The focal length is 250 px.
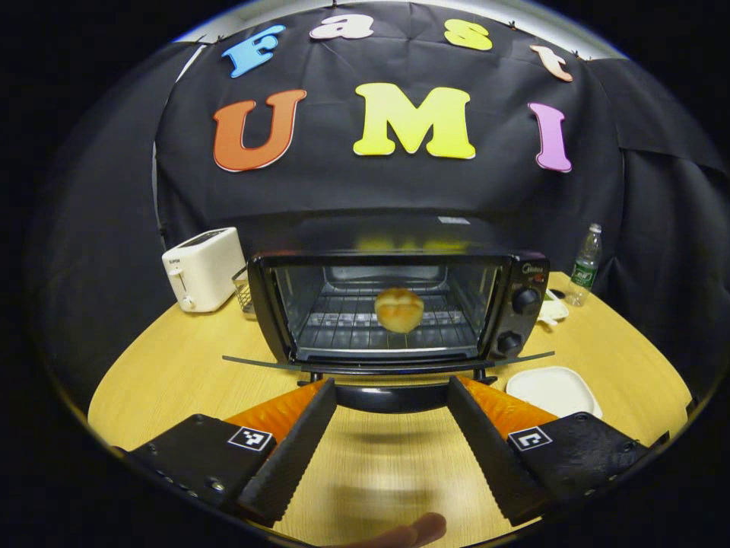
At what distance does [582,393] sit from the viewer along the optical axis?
0.606 feet

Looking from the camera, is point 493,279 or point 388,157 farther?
point 388,157

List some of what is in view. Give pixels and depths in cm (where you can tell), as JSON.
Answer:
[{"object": "wooden bench", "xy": [170, 380]}, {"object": "white toaster", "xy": [202, 259], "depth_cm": 39.9}, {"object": "wire rack", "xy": [353, 323]}, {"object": "white plate", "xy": [553, 388], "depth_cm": 21.6}, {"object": "water bottle", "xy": [582, 265]}, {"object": "round golden bun", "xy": [398, 309], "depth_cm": 29.8}]

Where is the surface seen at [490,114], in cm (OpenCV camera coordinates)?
(34.2, -53.9, 49.2)

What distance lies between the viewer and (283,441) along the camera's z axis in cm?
7.1

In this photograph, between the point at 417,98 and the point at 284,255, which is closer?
the point at 284,255

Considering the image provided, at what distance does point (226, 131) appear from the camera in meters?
0.509

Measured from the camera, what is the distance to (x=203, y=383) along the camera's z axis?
0.879 ft

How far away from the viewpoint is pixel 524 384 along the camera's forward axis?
23.5 cm

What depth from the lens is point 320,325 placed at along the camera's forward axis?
33.6 centimetres

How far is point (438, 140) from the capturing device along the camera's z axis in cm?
53.5

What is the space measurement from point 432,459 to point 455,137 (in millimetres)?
752

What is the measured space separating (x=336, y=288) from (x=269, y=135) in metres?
0.517

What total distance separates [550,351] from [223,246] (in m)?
0.673

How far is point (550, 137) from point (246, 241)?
0.991 metres

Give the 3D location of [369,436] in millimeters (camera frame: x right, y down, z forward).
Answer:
(-2, 198, 207)

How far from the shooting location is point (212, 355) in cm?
32.8

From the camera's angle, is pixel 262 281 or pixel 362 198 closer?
pixel 262 281
